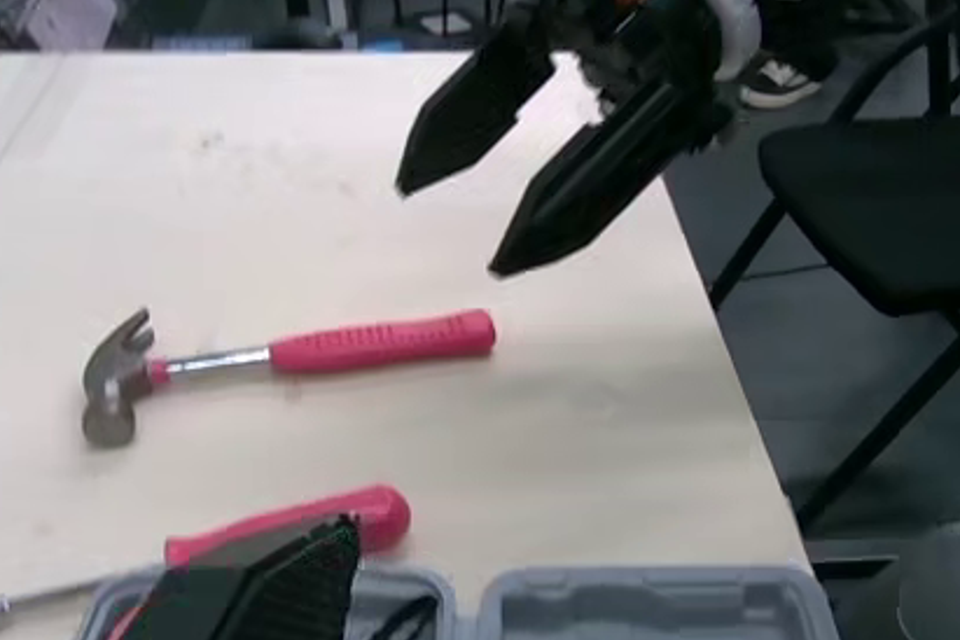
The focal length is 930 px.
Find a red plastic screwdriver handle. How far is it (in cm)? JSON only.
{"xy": [456, 335], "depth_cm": 41.6}
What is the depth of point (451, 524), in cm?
35.0
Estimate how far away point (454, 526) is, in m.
0.349
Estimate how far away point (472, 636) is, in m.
0.303
